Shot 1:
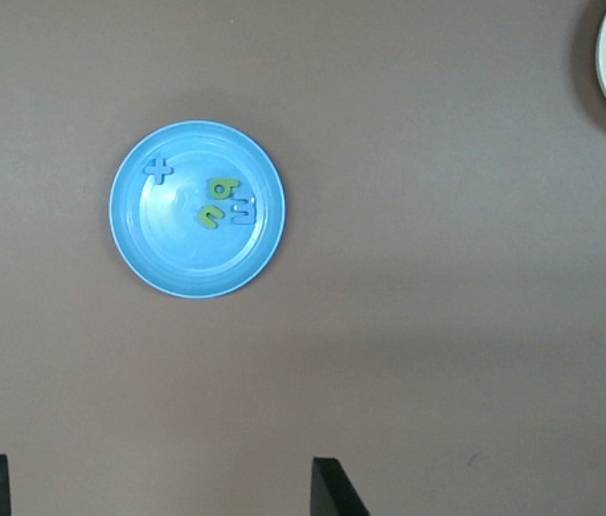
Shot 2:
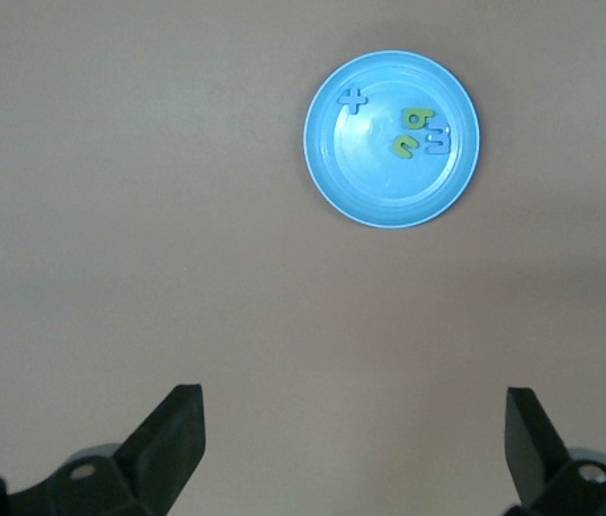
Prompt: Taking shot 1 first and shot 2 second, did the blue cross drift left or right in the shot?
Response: Right

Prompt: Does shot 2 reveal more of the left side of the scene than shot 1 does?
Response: Yes

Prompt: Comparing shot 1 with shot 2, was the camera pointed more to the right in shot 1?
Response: Yes

